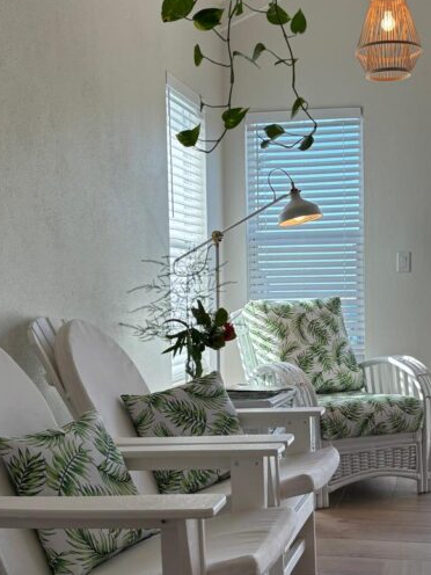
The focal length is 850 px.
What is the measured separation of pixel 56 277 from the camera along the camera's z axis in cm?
306

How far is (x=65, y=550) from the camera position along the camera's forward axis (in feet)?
6.58

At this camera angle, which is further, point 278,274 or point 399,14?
point 278,274

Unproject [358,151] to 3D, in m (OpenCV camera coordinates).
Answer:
(0.88, -0.83, 5.20)

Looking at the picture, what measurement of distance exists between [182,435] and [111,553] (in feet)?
2.30

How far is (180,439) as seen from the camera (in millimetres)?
2578

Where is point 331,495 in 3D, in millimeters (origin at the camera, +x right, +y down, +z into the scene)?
(585, 1045, 4249)

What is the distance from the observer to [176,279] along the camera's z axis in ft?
14.2

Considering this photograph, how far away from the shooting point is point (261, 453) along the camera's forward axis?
232 centimetres

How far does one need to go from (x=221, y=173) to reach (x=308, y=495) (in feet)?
9.89

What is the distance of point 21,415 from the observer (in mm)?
2292

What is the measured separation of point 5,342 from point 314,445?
1309 mm

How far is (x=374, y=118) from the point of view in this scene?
203 inches

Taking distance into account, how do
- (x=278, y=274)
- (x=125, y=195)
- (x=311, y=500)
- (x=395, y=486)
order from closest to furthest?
(x=311, y=500), (x=125, y=195), (x=395, y=486), (x=278, y=274)

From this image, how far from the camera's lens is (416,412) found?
4181 millimetres

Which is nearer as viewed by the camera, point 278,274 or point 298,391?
point 298,391

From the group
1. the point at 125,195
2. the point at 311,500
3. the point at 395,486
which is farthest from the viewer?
the point at 395,486

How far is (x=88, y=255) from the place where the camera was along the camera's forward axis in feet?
10.9

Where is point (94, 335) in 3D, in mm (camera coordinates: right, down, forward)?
(-410, 165, 2958)

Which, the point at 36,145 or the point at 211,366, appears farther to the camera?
the point at 211,366

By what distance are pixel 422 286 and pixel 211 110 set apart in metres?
1.65

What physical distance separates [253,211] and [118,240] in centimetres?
189

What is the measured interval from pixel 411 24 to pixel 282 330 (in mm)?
1708
